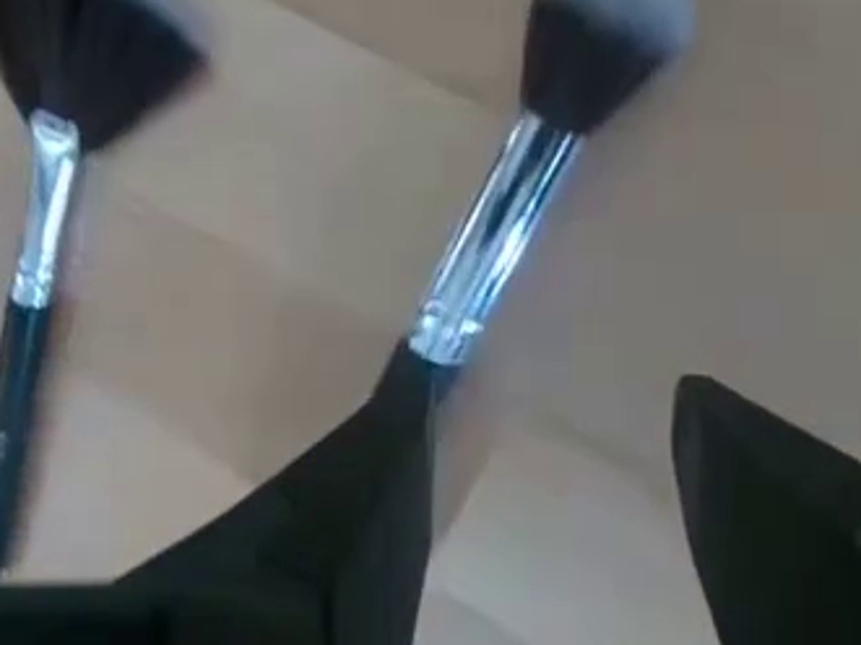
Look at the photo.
(1) With the photo rotated by one half turn, is the fan brush at x=42, y=209 to the left or right of the round-tipped brush at x=524, y=157?
A. left B. right
Solution: B
(2) To nest the round-tipped brush at x=524, y=157 onto the fan brush at x=42, y=209, which horizontal direction must the round-tipped brush at x=524, y=157 move as the camera sees it: right or left?
A. right B. left
Solution: B
